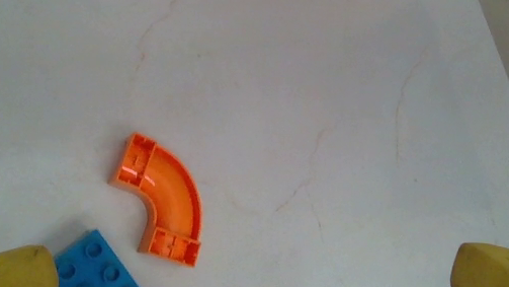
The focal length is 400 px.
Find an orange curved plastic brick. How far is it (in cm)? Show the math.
Pixel: (160, 199)
Edges: (133, 134), (187, 266)
Size in the image = √((187 − 133)² + (266 − 134)²) = 143 px
True size ≈ 8.7 cm
Distance = focal length × true size / size in the image = 400 × 8.7 / 143 = 24.3 cm
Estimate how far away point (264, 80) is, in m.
0.330
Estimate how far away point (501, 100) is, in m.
0.556
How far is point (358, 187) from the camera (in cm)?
35.7
